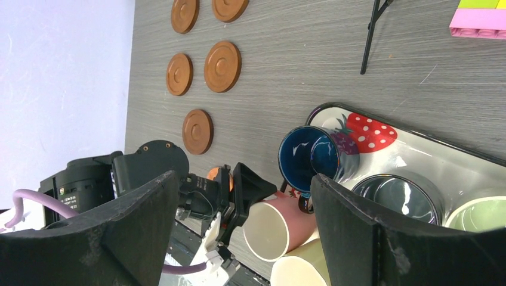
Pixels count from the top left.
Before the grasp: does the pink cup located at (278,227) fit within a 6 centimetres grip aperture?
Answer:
no
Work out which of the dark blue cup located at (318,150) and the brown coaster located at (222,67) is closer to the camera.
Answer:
The dark blue cup is nearer the lens.
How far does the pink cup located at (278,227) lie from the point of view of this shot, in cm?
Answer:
Its depth is about 36.6 centimetres.
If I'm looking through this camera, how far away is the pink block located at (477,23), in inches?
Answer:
10.5 inches or so.
